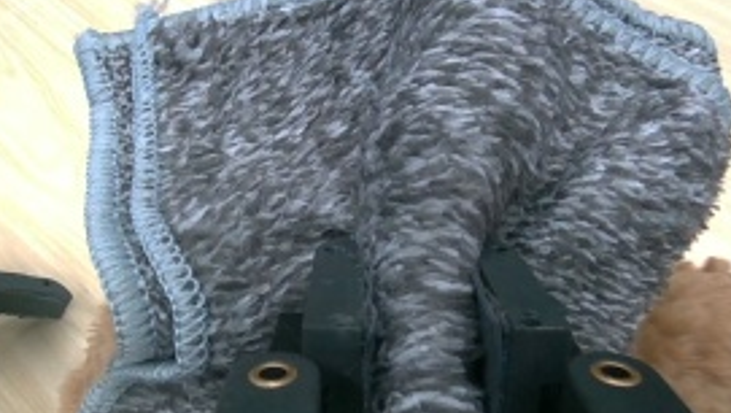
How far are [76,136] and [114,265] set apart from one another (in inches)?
9.50

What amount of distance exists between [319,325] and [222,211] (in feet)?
0.170

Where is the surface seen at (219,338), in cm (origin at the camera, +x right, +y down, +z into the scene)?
(-2.8, 2.5, 11.0)

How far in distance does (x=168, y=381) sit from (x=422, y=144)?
0.064m

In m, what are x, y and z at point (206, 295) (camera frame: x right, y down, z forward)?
(-0.031, 0.018, 0.115)

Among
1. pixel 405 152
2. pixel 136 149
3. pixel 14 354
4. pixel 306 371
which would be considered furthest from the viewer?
pixel 14 354

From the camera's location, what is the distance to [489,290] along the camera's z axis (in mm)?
87

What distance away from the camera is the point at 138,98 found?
0.132 m

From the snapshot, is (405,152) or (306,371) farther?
(405,152)

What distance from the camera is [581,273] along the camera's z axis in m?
0.115

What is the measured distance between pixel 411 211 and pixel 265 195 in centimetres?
3.8

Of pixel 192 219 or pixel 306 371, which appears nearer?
pixel 306 371

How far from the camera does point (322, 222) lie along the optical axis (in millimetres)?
119

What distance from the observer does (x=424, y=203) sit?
0.321 ft

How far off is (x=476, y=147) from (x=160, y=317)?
0.069 m

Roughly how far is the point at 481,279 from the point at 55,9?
39.8cm

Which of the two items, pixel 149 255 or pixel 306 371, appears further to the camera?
pixel 149 255

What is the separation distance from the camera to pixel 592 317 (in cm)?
11.4

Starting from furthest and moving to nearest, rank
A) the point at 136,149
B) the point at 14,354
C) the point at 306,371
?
the point at 14,354, the point at 136,149, the point at 306,371

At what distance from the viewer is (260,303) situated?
113mm

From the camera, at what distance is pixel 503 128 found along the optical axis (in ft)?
0.355

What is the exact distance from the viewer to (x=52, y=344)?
10.22 inches

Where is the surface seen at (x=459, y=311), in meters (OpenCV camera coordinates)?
(0.014, 0.016, 0.089)
